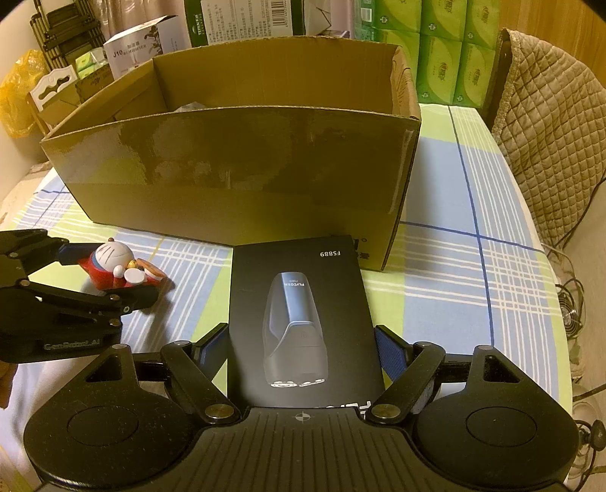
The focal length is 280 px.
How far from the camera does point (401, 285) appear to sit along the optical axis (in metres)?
0.21

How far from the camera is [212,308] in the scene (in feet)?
0.67

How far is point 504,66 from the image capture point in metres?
0.34

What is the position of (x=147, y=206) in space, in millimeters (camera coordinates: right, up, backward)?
(-132, 48, -214)

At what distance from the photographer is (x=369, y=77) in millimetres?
264

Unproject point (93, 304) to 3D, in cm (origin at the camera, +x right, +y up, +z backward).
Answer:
(-12.2, -2.5, -13.2)

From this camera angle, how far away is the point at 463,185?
0.28 metres

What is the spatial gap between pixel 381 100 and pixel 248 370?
0.31 m

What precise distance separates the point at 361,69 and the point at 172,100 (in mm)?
271

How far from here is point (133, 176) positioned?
185 mm

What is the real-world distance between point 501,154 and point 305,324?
0.39 m

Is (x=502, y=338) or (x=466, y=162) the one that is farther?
(x=466, y=162)

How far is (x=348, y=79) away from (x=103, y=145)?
26.0 cm

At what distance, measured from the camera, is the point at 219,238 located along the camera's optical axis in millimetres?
228

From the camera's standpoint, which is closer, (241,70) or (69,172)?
(69,172)

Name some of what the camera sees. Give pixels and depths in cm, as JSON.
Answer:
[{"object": "checked desk", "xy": [474, 245], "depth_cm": 22.6}, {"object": "cardboard box", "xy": [242, 159], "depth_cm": 15.2}, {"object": "black carton", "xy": [299, 321], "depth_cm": 13.2}]

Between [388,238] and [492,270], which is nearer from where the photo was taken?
[388,238]

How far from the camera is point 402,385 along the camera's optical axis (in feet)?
0.22
